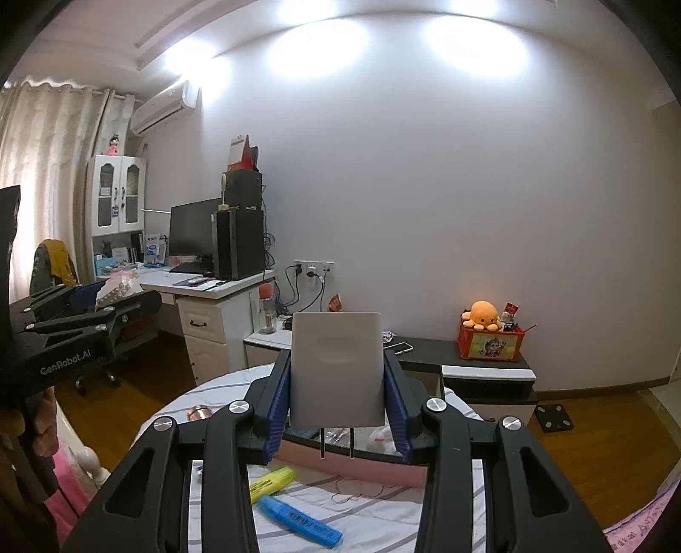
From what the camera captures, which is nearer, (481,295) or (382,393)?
(382,393)

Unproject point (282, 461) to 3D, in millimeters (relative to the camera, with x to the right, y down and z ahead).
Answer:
(-71, 229, 295)

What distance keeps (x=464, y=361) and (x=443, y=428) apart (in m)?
1.234

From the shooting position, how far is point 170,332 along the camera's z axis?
2078mm

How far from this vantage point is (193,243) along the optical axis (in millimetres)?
1505

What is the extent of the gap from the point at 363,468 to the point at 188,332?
1.200 meters

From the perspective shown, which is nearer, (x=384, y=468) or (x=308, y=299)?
(x=384, y=468)

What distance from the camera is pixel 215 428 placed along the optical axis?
2.39 inches

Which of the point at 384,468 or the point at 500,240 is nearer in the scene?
the point at 384,468

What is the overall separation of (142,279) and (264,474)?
1.582 m

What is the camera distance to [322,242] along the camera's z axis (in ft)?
4.705

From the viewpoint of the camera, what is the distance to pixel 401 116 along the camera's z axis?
1.146 metres

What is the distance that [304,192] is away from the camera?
139.7cm

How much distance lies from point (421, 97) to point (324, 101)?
0.552m

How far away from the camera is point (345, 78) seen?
1.159m

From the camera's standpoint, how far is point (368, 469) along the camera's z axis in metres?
0.258

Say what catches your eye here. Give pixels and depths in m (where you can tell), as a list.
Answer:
- blue highlighter [298,520]
- white charger [336,368]: 0.096 m
- box [353,468]: 0.264 m
- desk [213,294]: 1.068 m

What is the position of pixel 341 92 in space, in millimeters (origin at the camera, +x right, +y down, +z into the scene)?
(36, -1149, 1190)
